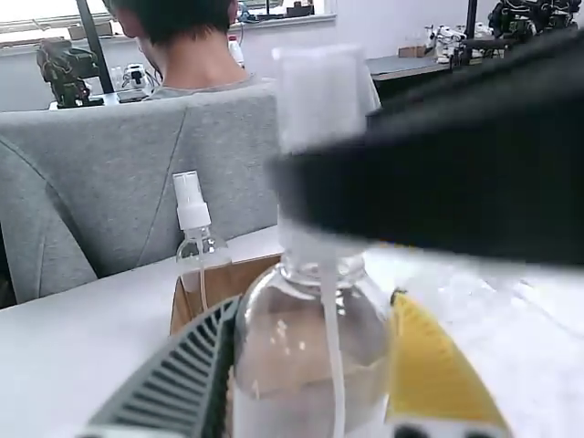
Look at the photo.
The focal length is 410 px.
### Need depth of the surface at (277, 380) from the camera.
10.4cm.

### Need depth of the surface at (352, 72) from the camera.
8.1cm.

### Need depth of the surface at (145, 320) from the camera.
42.1cm.

### Need depth of the surface at (85, 274) from the camera.
49.6cm.

### Need depth of the surface at (220, 170) from the camera.
51.0cm.

### Need depth of the surface at (13, 188) from the camera.
44.6cm.

